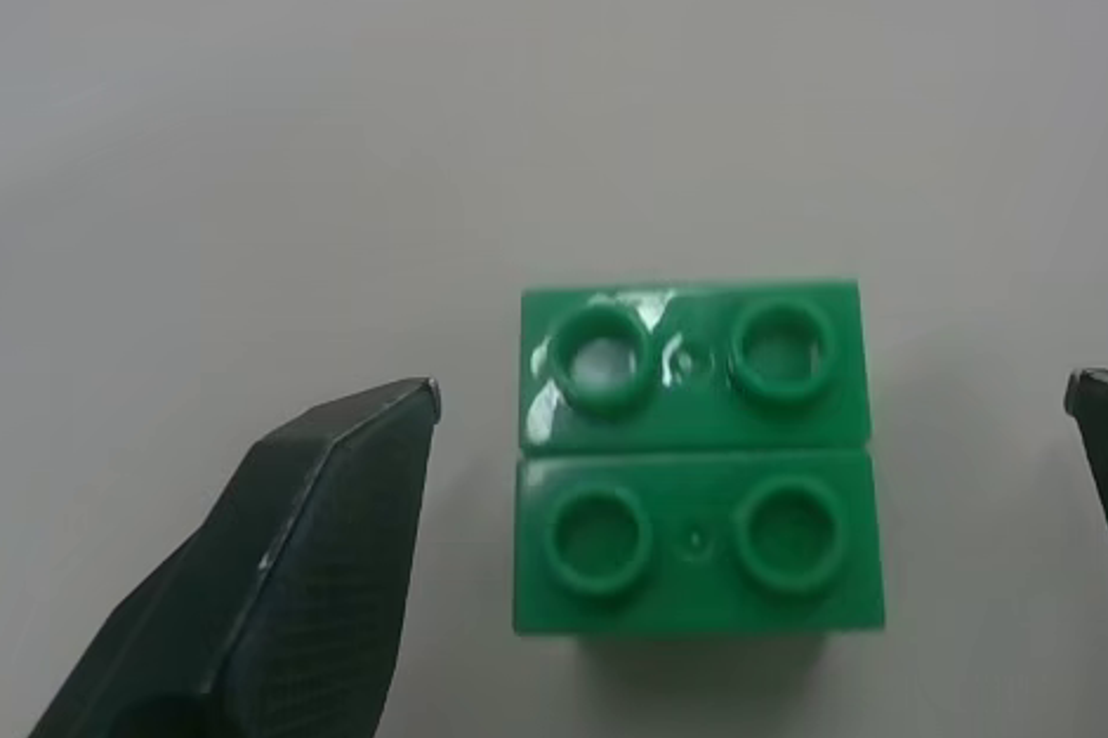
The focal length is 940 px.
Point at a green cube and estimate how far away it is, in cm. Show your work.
Location: (696, 489)
Edge pixels: (692, 283), (699, 634)
Size in the image = √((699 - 692)² + (634 - 283)²) = 351 px
True size ≈ 3.5 cm
Distance = focal length · true size / size in the image = 940 · 3.5 / 351 = 9.4 cm
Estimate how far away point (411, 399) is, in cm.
9.4
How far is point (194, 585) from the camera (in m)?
0.061
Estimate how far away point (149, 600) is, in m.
0.061
